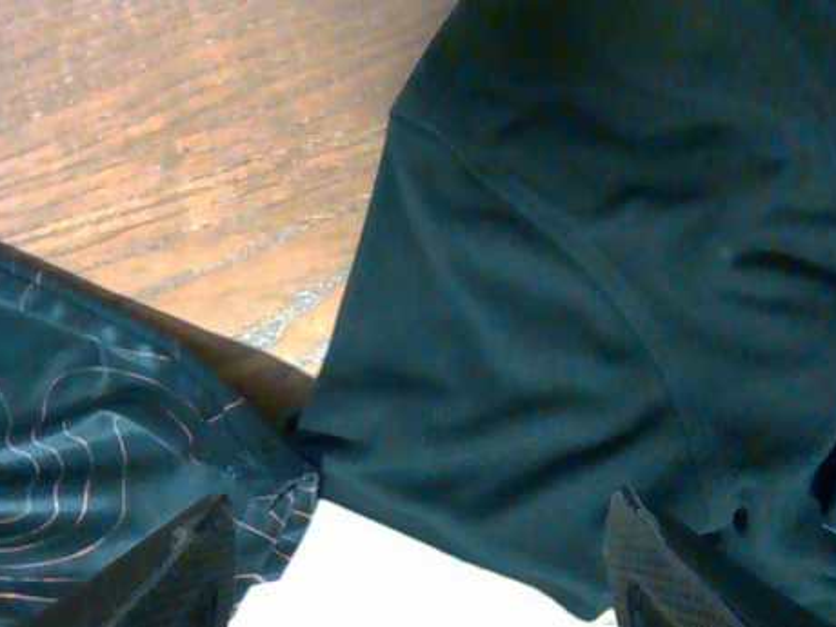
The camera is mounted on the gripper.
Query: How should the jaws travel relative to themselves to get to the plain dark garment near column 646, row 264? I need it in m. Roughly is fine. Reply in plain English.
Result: Shift 0.08 metres to the right, 0.00 metres up and 0.13 metres forward.
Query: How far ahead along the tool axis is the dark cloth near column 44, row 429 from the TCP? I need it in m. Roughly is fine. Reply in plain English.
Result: 0.14 metres from the fingertips.
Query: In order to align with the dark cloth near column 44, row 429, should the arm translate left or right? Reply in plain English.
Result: Left for the dark cloth near column 44, row 429.
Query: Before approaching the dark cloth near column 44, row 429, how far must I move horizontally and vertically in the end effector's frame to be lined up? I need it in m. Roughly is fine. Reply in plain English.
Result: To line the gripper up with the dark cloth near column 44, row 429 in its own frame, it should move 0.16 metres to the left and 0.08 metres down.
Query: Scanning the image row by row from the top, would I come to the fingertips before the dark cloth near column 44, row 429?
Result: No.
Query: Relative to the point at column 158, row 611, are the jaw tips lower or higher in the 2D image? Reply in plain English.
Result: The jaw tips are higher in the 2D image.
